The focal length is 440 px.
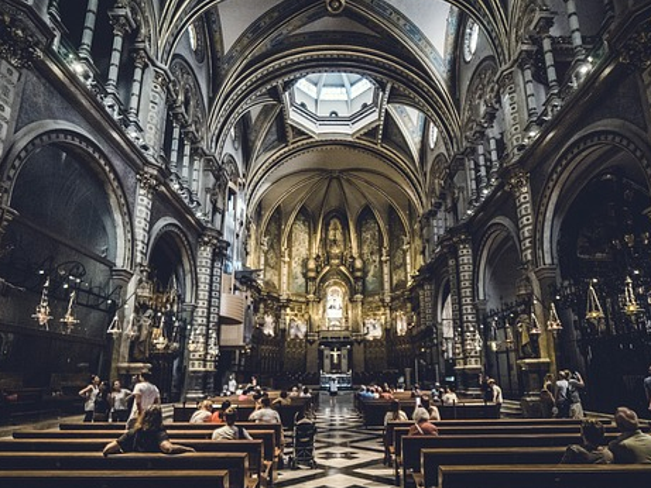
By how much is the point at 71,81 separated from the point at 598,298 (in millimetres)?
13598

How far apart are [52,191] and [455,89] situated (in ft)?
57.3

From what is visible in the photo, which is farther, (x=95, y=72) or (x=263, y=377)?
(x=263, y=377)

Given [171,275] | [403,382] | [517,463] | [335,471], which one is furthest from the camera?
[403,382]

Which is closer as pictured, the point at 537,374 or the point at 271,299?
the point at 537,374

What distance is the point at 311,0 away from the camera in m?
19.8

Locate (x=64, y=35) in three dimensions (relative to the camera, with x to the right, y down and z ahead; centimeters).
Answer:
(-646, -515, 1090)

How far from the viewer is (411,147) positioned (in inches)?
1135

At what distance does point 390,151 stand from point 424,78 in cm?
888

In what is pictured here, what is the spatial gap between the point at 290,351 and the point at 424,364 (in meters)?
12.9

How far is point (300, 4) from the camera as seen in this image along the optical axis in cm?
2001

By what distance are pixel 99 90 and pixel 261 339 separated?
24.1m

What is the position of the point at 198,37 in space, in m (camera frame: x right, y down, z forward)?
(-5.71, -9.30, 19.75)

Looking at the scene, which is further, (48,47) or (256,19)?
(256,19)

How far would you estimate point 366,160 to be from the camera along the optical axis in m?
33.7

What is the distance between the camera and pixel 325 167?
35.6 metres

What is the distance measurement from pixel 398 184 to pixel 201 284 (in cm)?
1849

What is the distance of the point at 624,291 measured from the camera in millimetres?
10489

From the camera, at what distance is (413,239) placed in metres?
34.9

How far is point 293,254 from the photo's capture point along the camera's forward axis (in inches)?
1543

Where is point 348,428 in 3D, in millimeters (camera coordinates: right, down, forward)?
(695, 5638, 13409)

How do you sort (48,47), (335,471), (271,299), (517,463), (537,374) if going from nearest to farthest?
(517,463) → (335,471) → (48,47) → (537,374) → (271,299)

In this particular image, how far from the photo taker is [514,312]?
14.4 meters
